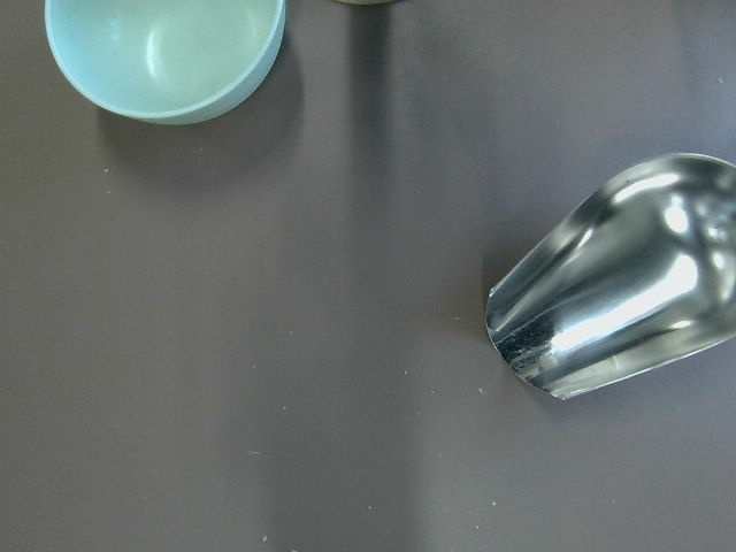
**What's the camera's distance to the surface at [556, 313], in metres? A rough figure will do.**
Roughly 0.29 m.

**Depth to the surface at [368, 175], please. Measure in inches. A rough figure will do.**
The depth is 13 in.

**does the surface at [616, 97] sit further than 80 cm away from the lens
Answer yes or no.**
No

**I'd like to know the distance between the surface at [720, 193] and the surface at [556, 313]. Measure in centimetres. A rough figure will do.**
Best guess: 10 cm.

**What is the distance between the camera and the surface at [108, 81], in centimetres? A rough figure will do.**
I'd say 31 cm.

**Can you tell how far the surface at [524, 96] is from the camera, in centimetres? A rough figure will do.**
Estimated at 32 cm.

